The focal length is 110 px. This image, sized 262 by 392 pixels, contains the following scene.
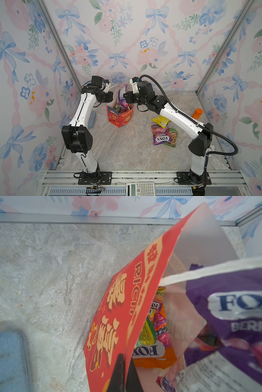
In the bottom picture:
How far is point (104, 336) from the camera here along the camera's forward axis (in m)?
0.142

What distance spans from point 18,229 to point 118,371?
0.400 meters

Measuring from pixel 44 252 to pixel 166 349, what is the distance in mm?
369

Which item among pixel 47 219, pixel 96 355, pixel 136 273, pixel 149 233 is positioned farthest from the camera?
pixel 149 233

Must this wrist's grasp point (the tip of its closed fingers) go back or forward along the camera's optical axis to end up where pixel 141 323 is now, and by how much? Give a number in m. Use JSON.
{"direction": "back", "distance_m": 0.020}

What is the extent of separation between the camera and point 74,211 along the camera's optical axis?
1.075ft

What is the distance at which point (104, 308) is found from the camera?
19.1cm

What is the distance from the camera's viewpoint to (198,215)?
84 millimetres

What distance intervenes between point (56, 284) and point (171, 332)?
0.305 meters

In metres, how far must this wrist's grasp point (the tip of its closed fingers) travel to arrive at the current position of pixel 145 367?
0.167

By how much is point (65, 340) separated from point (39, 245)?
243 millimetres

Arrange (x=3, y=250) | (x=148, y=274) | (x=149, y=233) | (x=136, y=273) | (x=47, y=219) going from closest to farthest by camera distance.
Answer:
1. (x=148, y=274)
2. (x=136, y=273)
3. (x=3, y=250)
4. (x=47, y=219)
5. (x=149, y=233)

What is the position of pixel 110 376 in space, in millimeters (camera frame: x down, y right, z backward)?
(68, -18, -95)

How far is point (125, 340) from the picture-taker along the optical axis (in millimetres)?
88

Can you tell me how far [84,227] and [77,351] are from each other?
334 millimetres

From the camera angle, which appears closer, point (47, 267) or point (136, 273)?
point (136, 273)

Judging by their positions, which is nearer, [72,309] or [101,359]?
[101,359]

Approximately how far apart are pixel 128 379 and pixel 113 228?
0.391 metres

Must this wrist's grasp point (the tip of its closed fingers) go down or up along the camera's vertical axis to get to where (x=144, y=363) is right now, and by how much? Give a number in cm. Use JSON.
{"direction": "down", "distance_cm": 8.3}

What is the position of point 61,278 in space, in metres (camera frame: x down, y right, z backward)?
(-0.038, -0.186, -0.289)

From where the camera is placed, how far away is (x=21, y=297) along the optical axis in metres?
0.253

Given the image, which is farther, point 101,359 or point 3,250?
point 3,250

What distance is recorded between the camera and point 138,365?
0.230 metres

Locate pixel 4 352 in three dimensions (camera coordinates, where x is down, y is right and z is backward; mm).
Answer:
(108, -251, -203)

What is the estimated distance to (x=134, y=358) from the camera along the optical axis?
9.06 inches

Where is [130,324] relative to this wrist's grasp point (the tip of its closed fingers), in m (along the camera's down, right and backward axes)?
(-0.030, 0.005, 0.004)

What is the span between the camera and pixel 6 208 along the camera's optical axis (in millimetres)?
272
